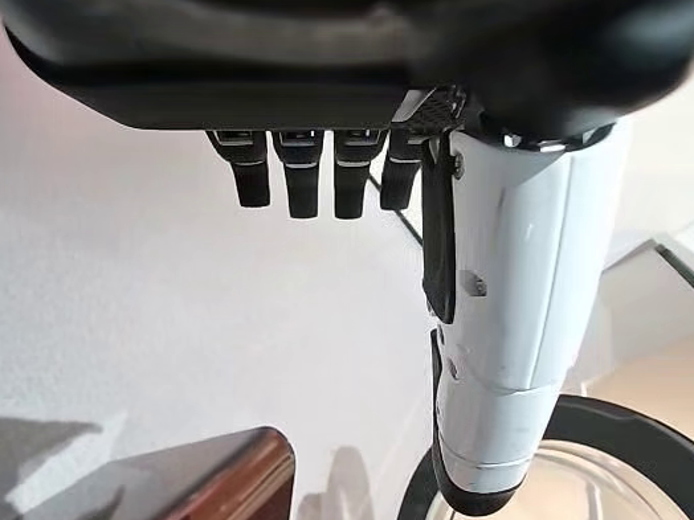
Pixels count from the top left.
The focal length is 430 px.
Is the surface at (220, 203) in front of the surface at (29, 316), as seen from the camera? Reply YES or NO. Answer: NO
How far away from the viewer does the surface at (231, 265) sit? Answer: 99.5 cm
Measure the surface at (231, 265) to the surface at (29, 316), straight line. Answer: 41.8 cm
